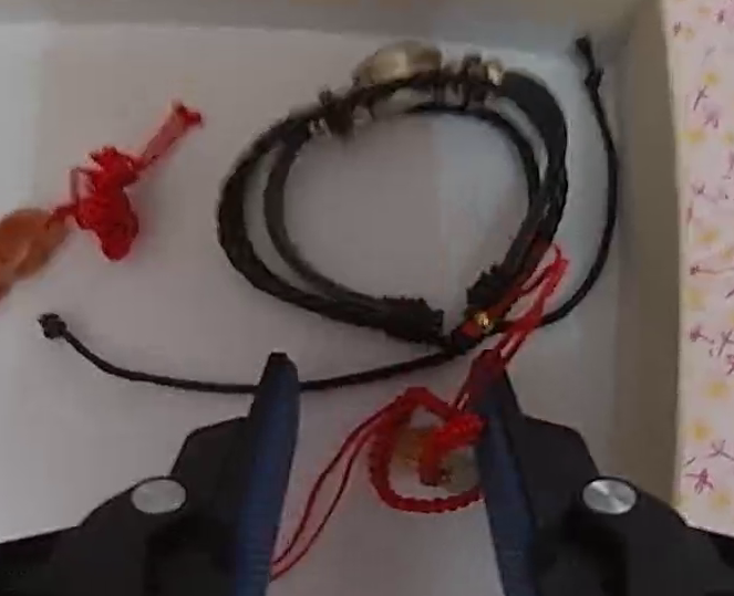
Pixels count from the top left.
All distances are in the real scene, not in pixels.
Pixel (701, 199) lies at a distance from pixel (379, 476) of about 9.6 cm.
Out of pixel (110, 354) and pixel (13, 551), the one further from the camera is pixel (110, 354).
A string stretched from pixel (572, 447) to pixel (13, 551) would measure 7.7 cm.
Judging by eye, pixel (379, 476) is 13.4 cm from the camera.
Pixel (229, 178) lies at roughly 14.3 cm from the camera.
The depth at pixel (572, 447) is 9.3 cm.
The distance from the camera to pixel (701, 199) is 14.5 cm.
